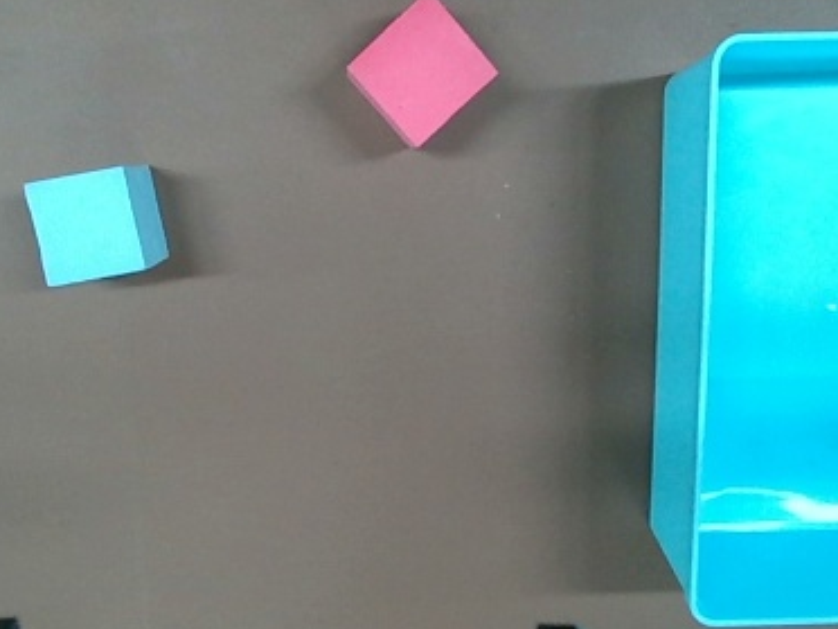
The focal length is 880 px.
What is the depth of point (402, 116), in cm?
48.7
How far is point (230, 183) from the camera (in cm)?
54.7
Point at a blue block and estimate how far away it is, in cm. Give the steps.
Location: (95, 219)
Edges: (36, 237), (158, 212)
Apparent size = √((158 − 36)² + (237 − 212)²) = 125 px
Real size ≈ 7.3 cm
Depth = focal length × real size ÷ apparent size = 880 × 7.3 ÷ 125 = 51.4 cm
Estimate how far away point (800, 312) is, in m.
0.55
